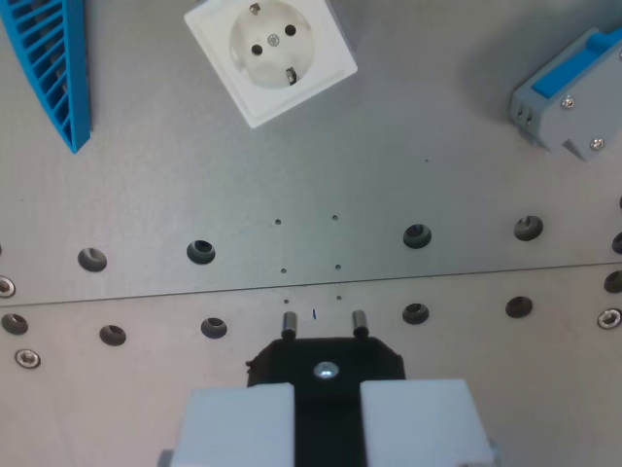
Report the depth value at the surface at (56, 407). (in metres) The surface at (56, 407) appears at a camera distance of 0.448 metres.
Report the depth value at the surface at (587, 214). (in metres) The surface at (587, 214) appears at a camera distance of 0.382 metres.
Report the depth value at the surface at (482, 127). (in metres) The surface at (482, 127) appears at a camera distance of 0.352 metres.
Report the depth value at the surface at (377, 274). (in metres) The surface at (377, 274) appears at a camera distance of 0.399 metres.
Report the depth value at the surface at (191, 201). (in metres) The surface at (191, 201) appears at a camera distance of 0.368 metres.
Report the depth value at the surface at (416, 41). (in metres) The surface at (416, 41) appears at a camera distance of 0.327 metres.
